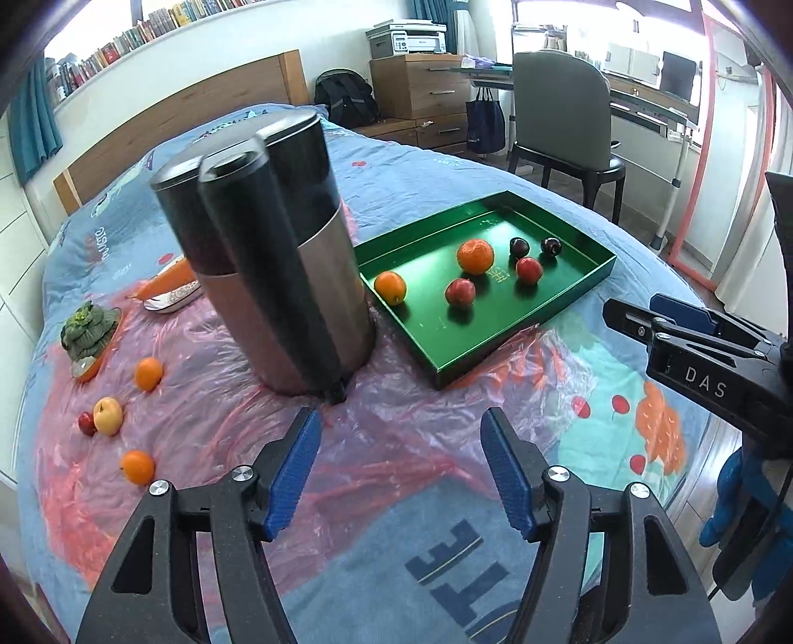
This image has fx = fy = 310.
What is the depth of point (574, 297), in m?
0.31
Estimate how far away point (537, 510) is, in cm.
6.1
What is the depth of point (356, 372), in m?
0.29
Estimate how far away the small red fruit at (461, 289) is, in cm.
34.1
